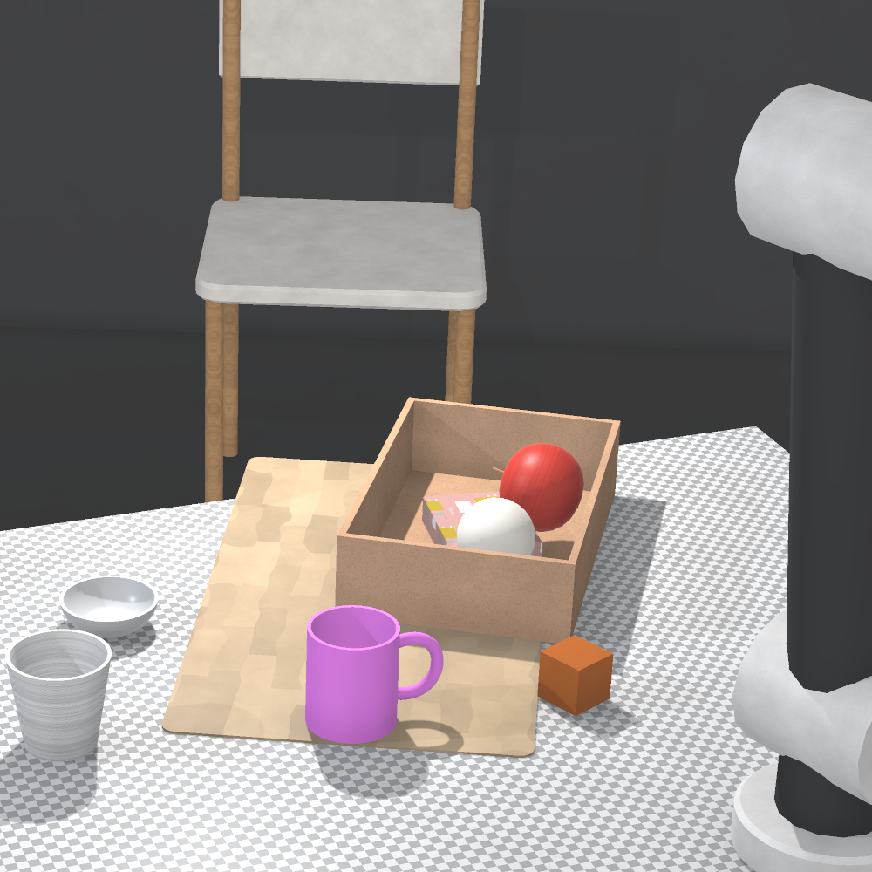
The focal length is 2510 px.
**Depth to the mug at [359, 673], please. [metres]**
About 1.90 m

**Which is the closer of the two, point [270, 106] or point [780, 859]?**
Point [780, 859]

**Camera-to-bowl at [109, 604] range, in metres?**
About 2.10 m

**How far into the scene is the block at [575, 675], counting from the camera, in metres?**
About 1.97 m

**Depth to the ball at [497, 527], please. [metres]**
About 2.11 m

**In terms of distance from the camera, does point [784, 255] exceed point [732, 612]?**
Yes

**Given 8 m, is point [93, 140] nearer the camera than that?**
Yes

